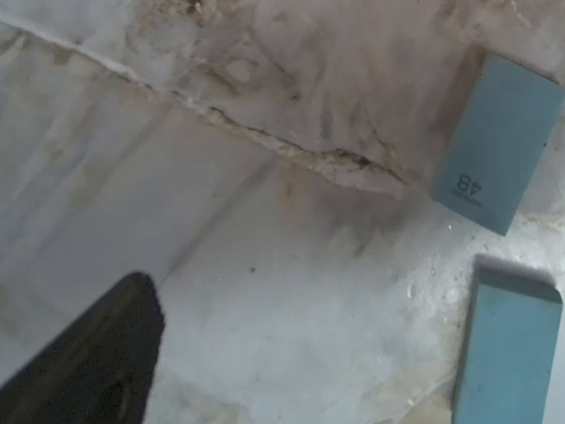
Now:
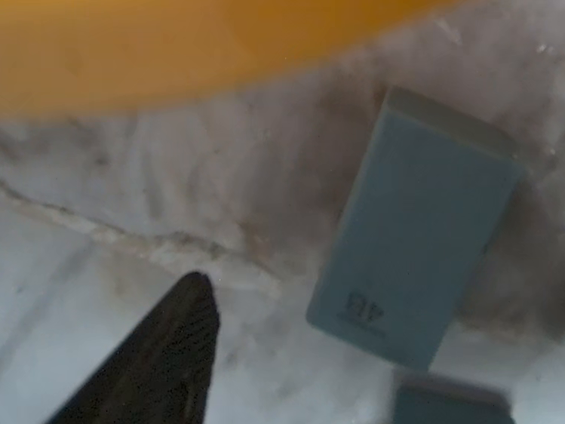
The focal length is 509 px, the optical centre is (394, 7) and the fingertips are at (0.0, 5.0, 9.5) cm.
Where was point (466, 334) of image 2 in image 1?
[526, 225]
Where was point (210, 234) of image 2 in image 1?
[361, 150]
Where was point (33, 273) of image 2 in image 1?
[228, 181]
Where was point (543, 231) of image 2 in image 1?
out of view
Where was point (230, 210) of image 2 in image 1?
[377, 133]
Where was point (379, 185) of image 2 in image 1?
[484, 102]
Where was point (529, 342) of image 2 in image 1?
out of view
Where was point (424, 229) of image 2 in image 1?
[509, 131]
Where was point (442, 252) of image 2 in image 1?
[519, 146]
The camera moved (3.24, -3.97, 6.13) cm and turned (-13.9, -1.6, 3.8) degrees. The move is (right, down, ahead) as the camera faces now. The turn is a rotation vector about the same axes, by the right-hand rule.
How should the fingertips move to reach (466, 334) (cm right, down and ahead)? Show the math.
Same point in image 1: (526, 225)
Lens distortion: small
With the camera's turn undone = (526, 225) rotated by (13.9, 1.6, -3.8) degrees = (541, 82)
Disparity in y = 82 - 334 = -252 px
Pixels from centre = 82 - 7 = 75 px
Depth = (focal length · move down - pixels from centre · move ahead) / disparity = (509 · (-3.97) - 75 · 6.13) / (-252) = (-2020.73 - 459.75) / (-252) = -2480.48 / (-252) = 9.8 cm
Right of the camera ≈ 1.4 cm
Down from the camera ≈ 5.9 cm
From the fingertips = (right, down, depth) - fingertips = (1.4, 5.9, 9.8) - (0.0, 5.0, 9.5) = (1.4, 0.9, 0.3) cm
Would the fingertips close on that exact spot? yes
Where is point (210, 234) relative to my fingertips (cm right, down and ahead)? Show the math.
Same point in image 1: (361, 150)
Lens distortion: small
With the camera's turn undone = (361, 150) rotated by (13.9, 1.6, -3.8) degrees = (381, 24)
Disparity in y = 24 - 234 = -210 px
Pixels from centre = 24 - 7 = 17 px
Depth = (focal length · move down - pixels from centre · move ahead) / disparity = (509 · (-3.97) - 17 · 6.13) / (-210) = (-2020.73 - 104.21) / (-210) = -2124.94 / (-210) = 10.1 cm
Right of the camera ≈ -3.7 cm
Down from the camera ≈ 4.2 cm
From the fingertips = (right, down, depth) - fingertips = (-3.7, 4.2, 10.1) - (0.0, 5.0, 9.5) = (-3.7, -0.8, 0.6) cm
Would the fingertips close on that exact spot? maybe
